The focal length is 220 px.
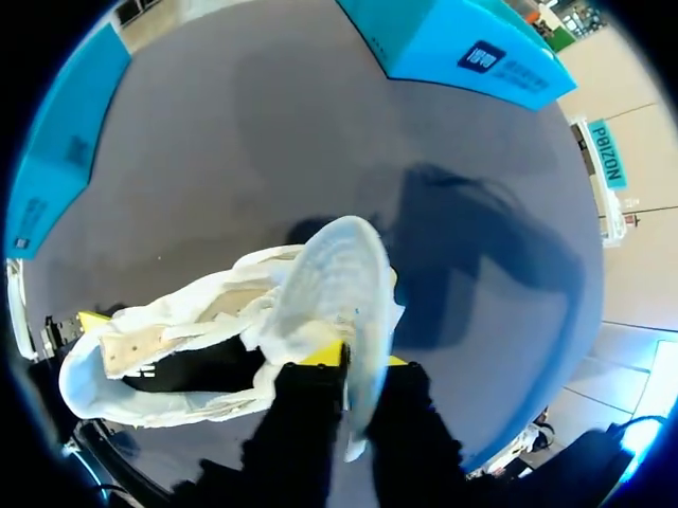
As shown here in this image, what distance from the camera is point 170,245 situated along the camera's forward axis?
148mm

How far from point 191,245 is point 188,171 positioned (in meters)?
0.070

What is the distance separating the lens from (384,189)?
7.47 inches

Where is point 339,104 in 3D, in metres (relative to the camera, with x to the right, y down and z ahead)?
(-0.014, -0.155, 0.182)

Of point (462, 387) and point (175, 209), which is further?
point (462, 387)

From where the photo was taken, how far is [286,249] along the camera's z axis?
0.531 ft

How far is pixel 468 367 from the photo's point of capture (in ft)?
0.688

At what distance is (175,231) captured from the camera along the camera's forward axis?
150 millimetres

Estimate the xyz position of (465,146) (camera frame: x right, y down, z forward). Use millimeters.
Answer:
(131, -133, 213)

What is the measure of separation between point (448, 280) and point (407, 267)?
0.048m

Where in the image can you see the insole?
(339,280)

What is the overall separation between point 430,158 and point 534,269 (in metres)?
0.214

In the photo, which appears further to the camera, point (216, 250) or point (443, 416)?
point (443, 416)

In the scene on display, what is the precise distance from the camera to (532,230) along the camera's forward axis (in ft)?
0.780

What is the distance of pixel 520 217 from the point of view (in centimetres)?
23.1

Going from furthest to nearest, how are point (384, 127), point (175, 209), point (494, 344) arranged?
1. point (494, 344)
2. point (384, 127)
3. point (175, 209)

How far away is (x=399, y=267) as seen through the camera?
0.192 metres

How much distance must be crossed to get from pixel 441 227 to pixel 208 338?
0.226m
